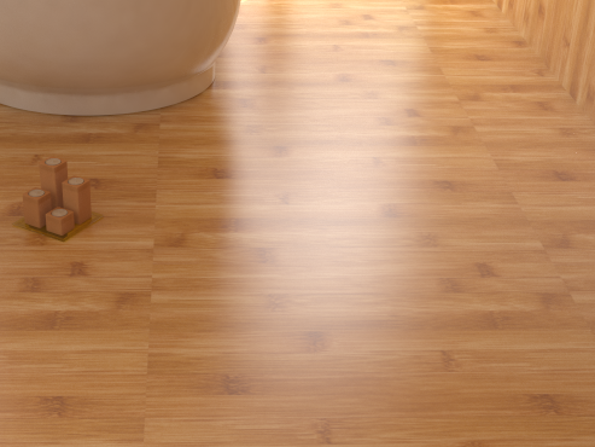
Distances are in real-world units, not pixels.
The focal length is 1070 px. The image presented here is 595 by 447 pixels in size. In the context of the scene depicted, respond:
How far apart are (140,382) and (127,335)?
0.48ft

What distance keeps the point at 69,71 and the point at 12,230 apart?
0.56 metres

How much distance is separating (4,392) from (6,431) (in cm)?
11

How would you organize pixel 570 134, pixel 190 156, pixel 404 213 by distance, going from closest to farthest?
pixel 404 213, pixel 190 156, pixel 570 134

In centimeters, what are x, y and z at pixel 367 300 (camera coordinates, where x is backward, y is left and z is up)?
(-210, -14, -15)

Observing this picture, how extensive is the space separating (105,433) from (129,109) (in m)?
1.32

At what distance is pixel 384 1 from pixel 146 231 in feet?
6.10

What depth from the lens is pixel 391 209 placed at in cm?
244

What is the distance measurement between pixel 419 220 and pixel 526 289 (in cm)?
33

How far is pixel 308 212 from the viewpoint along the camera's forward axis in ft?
7.91

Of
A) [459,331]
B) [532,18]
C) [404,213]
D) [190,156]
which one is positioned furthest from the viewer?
[532,18]

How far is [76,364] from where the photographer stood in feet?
6.09

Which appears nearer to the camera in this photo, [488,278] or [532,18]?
[488,278]

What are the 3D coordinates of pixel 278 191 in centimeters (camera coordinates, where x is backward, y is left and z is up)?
(-249, 5, 7)

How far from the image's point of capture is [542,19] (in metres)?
3.38

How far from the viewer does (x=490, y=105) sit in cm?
303

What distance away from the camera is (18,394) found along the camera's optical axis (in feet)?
5.81

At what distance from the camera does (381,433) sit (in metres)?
1.74

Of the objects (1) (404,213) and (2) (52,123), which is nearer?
(1) (404,213)

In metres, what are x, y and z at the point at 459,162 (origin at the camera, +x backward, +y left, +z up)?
(-2.69, -0.40, 0.15)

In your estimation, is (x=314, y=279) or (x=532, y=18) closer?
(x=314, y=279)

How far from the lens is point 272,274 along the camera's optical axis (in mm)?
2163

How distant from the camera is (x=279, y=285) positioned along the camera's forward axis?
2.13 metres
